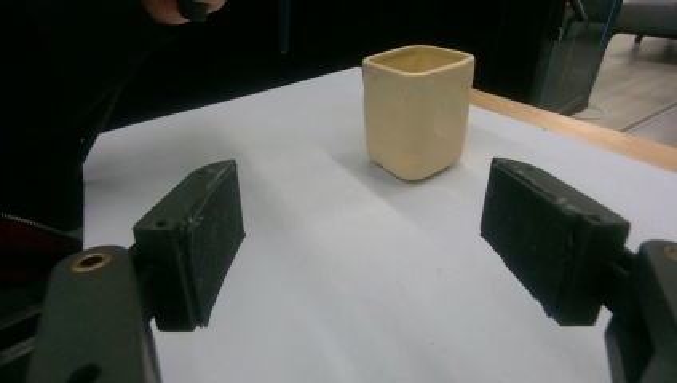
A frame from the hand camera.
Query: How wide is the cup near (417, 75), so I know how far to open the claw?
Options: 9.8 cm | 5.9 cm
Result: 9.8 cm
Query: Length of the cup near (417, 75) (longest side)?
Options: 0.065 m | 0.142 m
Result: 0.142 m
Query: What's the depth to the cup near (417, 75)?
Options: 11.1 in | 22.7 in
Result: 11.1 in
